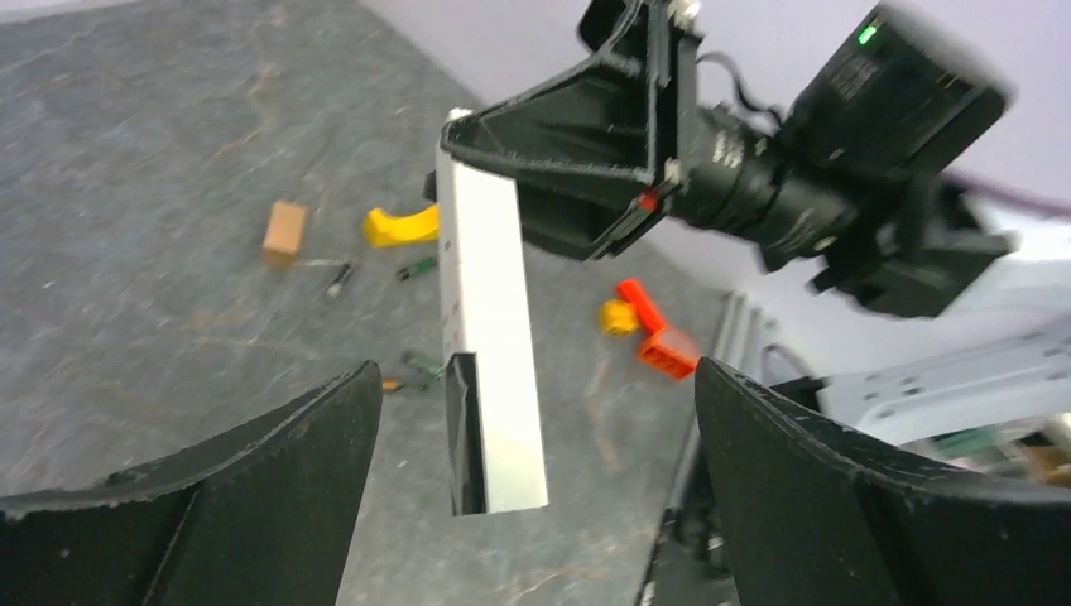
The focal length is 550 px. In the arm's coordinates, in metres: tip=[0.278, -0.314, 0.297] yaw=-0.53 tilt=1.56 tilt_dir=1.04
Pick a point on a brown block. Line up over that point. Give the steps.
Brown block: pixel (284, 234)
Spot straight below the gripper: (488, 423)
Gap right in the picture ≈ -0.101 m
Gap up in the picture ≈ 0.242 m
Picture right, in the arm's axes = (cos(yaw), sin(yaw)) = (cos(-0.53), sin(-0.53)) = (0.863, -0.506)
Picture up, in the arm's axes = (-sin(yaw), cos(yaw)) = (0.506, 0.863)
Move = gap right × picture right + gap up × picture up = -0.101 × (0.863, -0.506) + 0.242 × (0.506, 0.863) = (0.035, 0.260) m
Target = tip + move = (0.278, -0.314) + (0.035, 0.260) = (0.313, -0.054) m
Distance to move = √(0.035² + 0.260²) = 0.262 m
Lined up to begin with (within 0.02 m)? 0.262 ≥ 0.02, so no
